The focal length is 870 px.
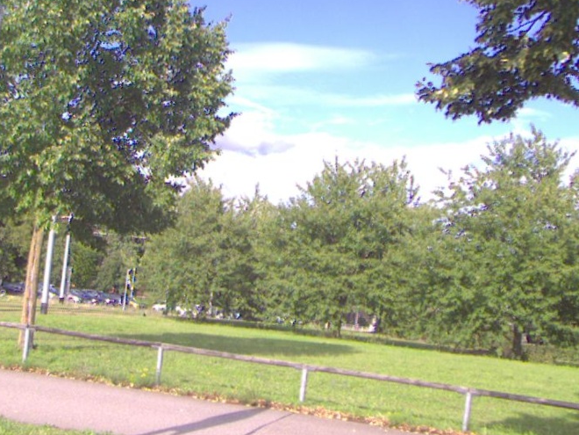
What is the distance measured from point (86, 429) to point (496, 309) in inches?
1197

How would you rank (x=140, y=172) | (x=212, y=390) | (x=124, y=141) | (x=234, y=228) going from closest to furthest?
(x=212, y=390), (x=140, y=172), (x=124, y=141), (x=234, y=228)

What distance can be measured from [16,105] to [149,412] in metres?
7.37

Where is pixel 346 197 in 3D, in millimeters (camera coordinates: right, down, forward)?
(2920, -961, 46793)

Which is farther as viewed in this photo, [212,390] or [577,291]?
[577,291]

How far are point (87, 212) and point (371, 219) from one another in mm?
28903

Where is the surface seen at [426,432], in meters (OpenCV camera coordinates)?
(1.82, 2.76, 11.54)

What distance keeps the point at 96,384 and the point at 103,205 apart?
13.3ft

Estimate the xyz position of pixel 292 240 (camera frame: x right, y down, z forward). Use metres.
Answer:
(0.10, 1.20, 45.68)

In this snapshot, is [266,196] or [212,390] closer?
[212,390]

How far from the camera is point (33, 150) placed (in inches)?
591

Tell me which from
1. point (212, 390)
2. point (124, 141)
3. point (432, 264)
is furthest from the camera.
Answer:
point (432, 264)

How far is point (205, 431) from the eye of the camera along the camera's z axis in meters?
9.54

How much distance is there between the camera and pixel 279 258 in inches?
1787

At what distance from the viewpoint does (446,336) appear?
124ft

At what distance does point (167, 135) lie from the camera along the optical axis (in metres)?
16.1

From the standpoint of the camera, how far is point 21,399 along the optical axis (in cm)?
1023

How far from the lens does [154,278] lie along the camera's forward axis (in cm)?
4969

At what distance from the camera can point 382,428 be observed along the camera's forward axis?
11.6 metres

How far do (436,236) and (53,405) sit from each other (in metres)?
30.4

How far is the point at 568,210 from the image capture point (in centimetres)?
3666

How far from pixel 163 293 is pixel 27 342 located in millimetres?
32973
